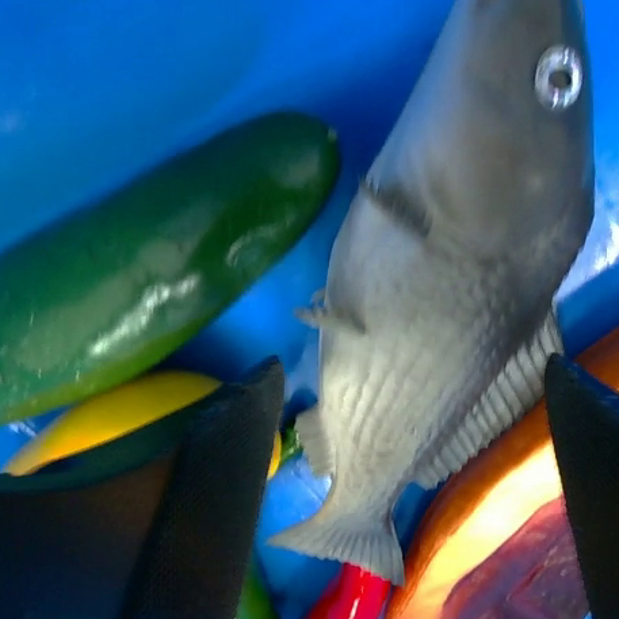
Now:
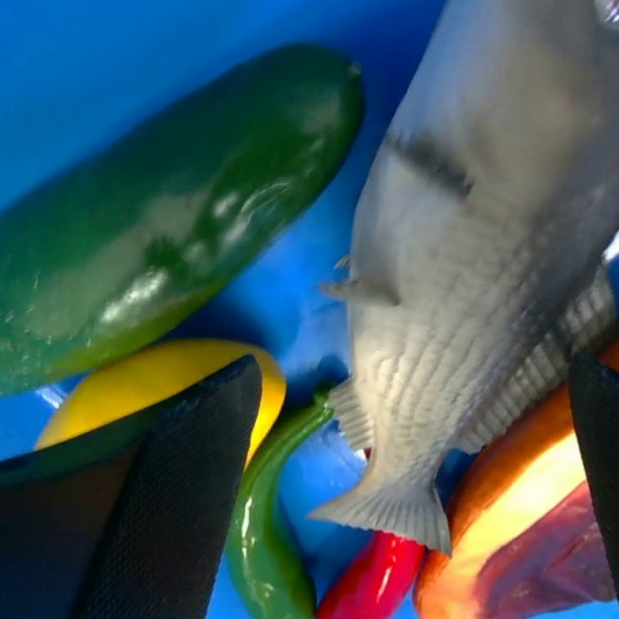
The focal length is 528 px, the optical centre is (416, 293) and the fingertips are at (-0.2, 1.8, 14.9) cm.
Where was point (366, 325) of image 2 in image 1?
[335, 353]
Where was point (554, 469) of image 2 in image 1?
[514, 494]
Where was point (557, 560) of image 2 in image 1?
[519, 587]
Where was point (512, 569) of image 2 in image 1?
[477, 598]
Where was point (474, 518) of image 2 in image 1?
[440, 544]
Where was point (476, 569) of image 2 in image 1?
[442, 598]
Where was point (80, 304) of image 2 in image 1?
[72, 338]
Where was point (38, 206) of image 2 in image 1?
[38, 247]
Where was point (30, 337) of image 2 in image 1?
[21, 370]
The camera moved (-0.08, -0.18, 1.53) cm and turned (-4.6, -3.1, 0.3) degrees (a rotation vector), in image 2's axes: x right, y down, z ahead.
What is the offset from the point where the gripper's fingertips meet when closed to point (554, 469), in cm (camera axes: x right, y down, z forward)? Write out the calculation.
In image 1: (514, 494)
Lens distortion: small
Without the rotation = (514, 494) rotated by (4.6, 3.1, -0.3) degrees = (542, 448)
Disparity in y = 448 - 469 = -21 px
Pixels from centre = 448 - 293 = 155 px
Depth = (focal length * move down - pixels from centre * move ahead) / disparity = (528 * (-0.18) - 155 * 1.53) / (-21) = (-95.04 - 237.15) / (-21) = -332.19 / (-21) = 15.8 cm
Right of the camera = (x - centre x) * depth / focal length = (554 - 416) * 15.8 / 528 = 4.1 cm
Down from the camera = (y - centre y) * depth / focal length = (469 - 293) * 15.8 / 528 = 5.3 cm
Offset = (right, down, depth) - fingertips = (4.1, 5.3, 15.8) - (-0.2, 1.8, 14.9) = (4.3, 3.5, 0.9) cm
Would closing now pinch that exact spot? no
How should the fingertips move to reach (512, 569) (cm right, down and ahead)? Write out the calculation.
In image 1: (477, 598)
Lens distortion: small
Without the rotation = (477, 598) rotated by (4.6, 3.1, -0.3) degrees = (504, 546)
Disparity in y = 546 - 569 = -23 px
Pixels from centre = 546 - 293 = 253 px
Depth = (focal length * move down - pixels from centre * move ahead) / disparity = (528 * (-0.18) - 253 * 1.53) / (-23) = (-95.04 - 387.09) / (-23) = -482.13 / (-23) = 21.0 cm
Right of the camera ~ 3.9 cm
Down from the camera ~ 11.2 cm
Offset = (right, down, depth) - fingertips = (3.9, 11.2, 21.0) - (-0.2, 1.8, 14.9) = (4.1, 9.4, 6.1) cm
Would closing now pinch that exact spot? no
